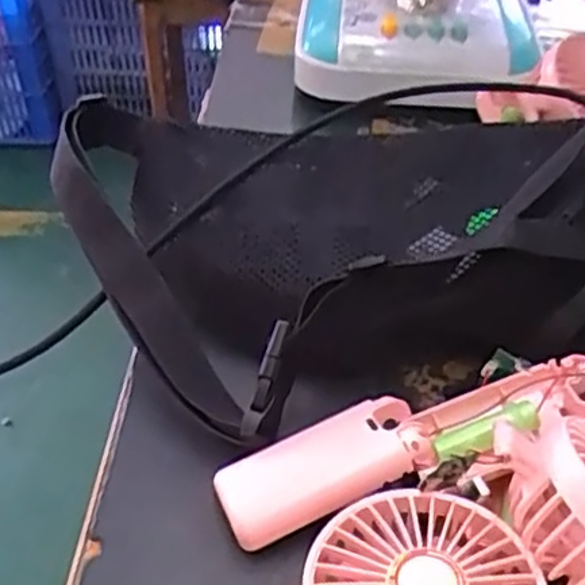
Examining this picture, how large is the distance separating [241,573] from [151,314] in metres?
0.143

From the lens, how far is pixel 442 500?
0.315 m

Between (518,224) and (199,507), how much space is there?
0.193 m

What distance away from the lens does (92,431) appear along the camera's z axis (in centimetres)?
131.4

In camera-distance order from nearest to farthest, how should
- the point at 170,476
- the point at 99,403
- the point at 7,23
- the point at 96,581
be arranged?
1. the point at 96,581
2. the point at 170,476
3. the point at 99,403
4. the point at 7,23

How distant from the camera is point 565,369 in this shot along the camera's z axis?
361 millimetres

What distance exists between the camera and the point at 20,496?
131.1cm

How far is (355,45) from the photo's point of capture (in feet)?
2.116

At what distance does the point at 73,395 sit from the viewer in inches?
52.42

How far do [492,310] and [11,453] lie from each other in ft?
3.690

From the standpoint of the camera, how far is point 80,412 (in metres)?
1.324

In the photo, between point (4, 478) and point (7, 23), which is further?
point (7, 23)

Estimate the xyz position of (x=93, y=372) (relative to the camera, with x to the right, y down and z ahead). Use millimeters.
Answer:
(-323, 131, 1328)

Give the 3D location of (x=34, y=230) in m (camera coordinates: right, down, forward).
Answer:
(-0.570, -0.135, 1.834)

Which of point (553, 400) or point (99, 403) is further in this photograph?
point (99, 403)

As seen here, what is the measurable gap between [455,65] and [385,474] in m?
0.339

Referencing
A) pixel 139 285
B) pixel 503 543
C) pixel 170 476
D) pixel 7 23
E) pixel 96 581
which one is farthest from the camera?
pixel 7 23

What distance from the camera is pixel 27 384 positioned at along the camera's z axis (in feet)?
4.452

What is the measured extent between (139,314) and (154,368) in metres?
0.030

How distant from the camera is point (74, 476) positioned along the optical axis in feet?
4.296

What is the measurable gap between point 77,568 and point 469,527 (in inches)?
6.52

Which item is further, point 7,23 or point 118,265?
point 7,23

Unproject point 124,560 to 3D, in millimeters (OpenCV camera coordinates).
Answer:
(-72, 114, 342)
